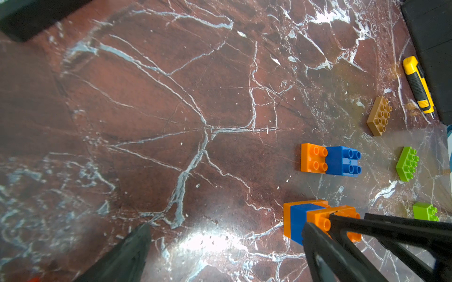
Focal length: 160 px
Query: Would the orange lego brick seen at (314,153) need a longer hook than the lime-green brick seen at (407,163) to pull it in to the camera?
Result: No
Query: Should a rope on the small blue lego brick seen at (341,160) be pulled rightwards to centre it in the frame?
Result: No
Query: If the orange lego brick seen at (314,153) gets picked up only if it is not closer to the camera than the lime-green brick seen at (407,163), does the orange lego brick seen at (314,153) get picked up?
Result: No
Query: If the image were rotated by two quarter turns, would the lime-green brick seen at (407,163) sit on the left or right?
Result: Left
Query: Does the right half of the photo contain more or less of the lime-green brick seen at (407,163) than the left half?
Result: More
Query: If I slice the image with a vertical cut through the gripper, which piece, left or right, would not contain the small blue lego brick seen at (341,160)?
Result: Left
